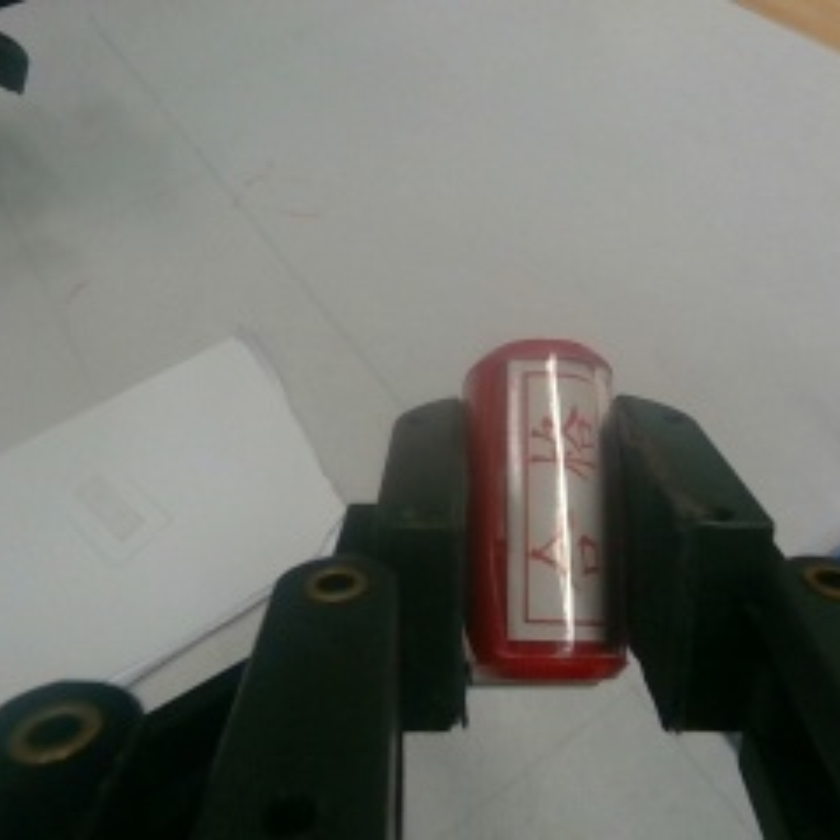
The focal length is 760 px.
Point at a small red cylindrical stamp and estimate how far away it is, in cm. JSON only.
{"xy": [537, 390], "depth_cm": 9.9}
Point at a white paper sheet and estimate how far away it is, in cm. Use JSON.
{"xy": [61, 565], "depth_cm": 24.6}
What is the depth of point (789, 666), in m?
0.066
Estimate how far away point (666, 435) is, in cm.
9.2
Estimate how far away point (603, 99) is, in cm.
37.8
